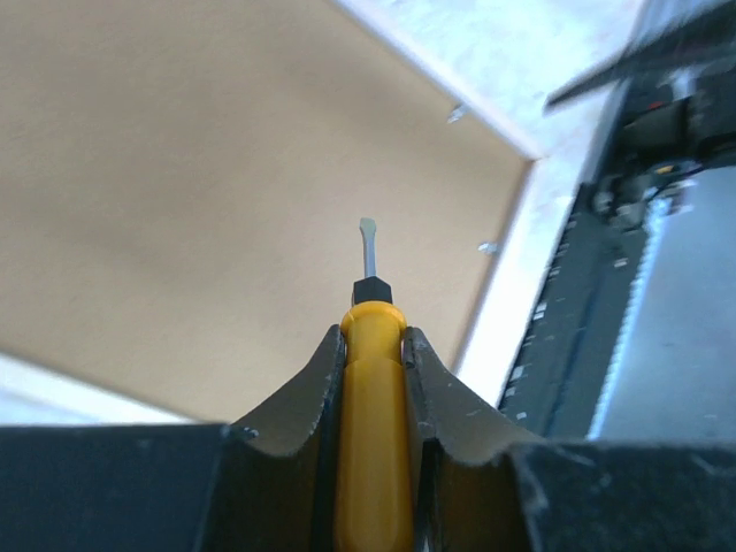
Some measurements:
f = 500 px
farther from lens, the spot at pixel (144, 124) or the spot at pixel (558, 229): The spot at pixel (558, 229).
camera-to-yellow-handled screwdriver at (374, 391) distance: 11.0 cm.
real distance the spot at pixel (399, 132) to the spot at pixel (490, 63): 13.1 cm.
the board at (147, 173) to the spot at pixel (237, 90) straight line: 8.1 cm.
